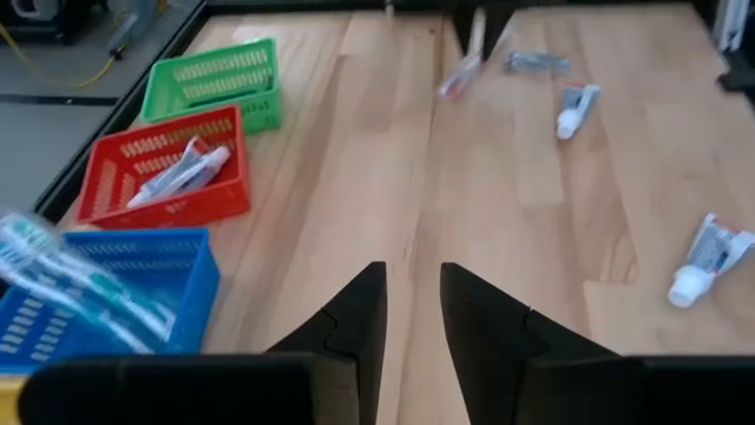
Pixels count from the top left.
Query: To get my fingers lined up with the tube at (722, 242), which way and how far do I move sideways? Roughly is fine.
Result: right 27cm
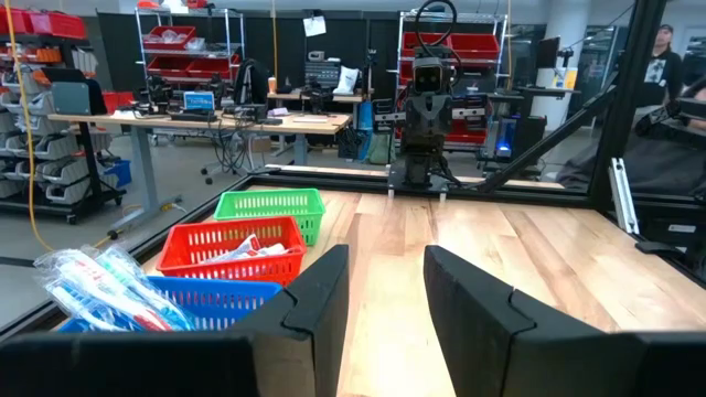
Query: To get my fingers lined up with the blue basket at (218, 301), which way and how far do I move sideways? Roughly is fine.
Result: left 14cm
